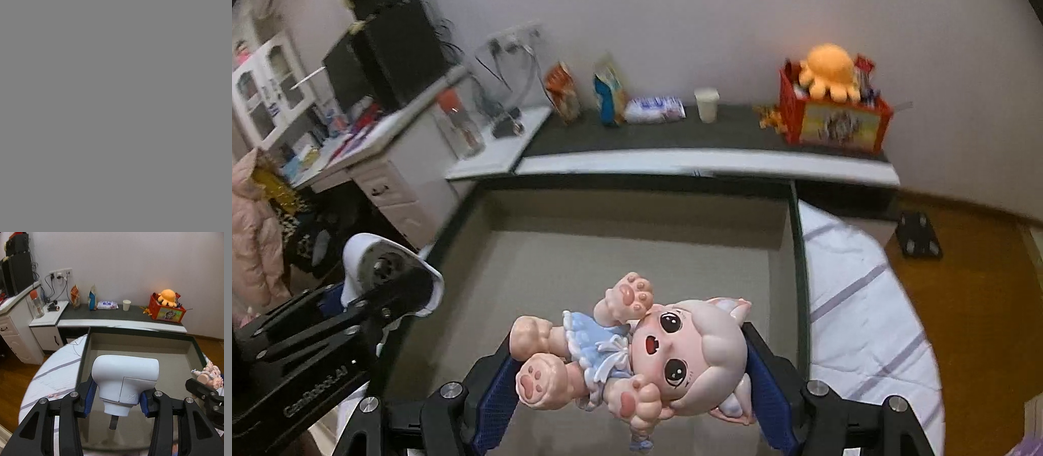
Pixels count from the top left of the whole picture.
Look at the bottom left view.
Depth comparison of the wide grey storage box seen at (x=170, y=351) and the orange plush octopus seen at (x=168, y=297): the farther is the orange plush octopus.
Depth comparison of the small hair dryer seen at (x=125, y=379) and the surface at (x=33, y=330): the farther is the surface at (x=33, y=330).
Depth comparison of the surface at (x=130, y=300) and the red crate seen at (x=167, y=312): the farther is the surface at (x=130, y=300).
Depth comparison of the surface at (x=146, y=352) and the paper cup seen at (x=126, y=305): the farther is the paper cup seen at (x=126, y=305).
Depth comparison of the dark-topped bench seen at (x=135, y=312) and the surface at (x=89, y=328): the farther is the dark-topped bench seen at (x=135, y=312).
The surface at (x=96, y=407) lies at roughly 172 mm from the camera.
